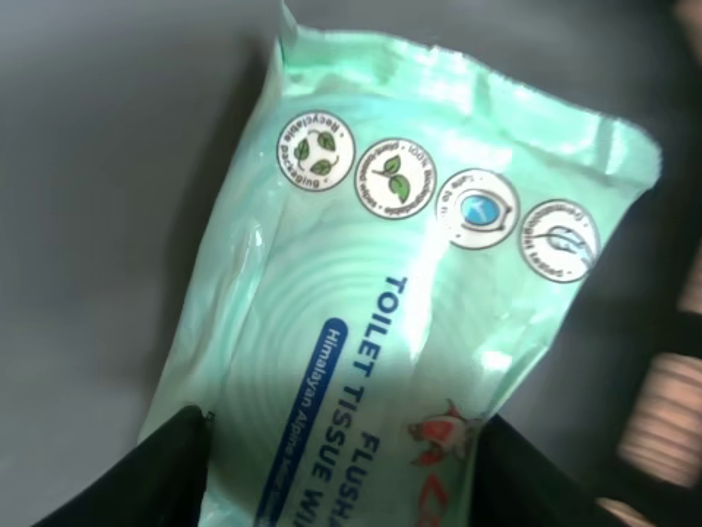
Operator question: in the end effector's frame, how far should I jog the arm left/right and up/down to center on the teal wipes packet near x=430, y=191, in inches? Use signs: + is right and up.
0.7, 1.9
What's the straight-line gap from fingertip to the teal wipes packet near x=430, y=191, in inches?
2.0
